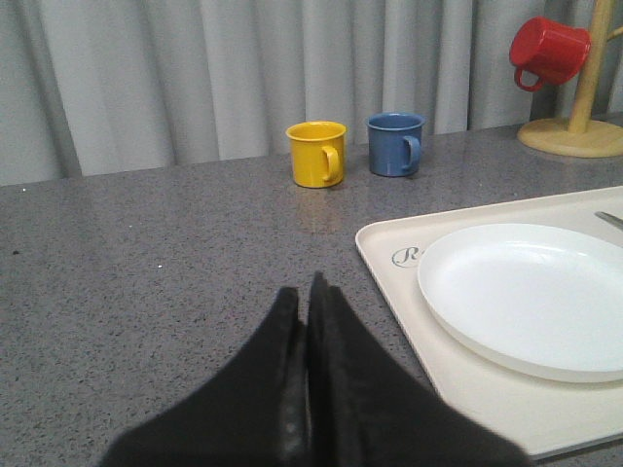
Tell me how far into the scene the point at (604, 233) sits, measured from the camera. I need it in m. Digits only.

0.475

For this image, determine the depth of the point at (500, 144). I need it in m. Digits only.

0.726

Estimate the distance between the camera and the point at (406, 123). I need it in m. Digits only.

0.654

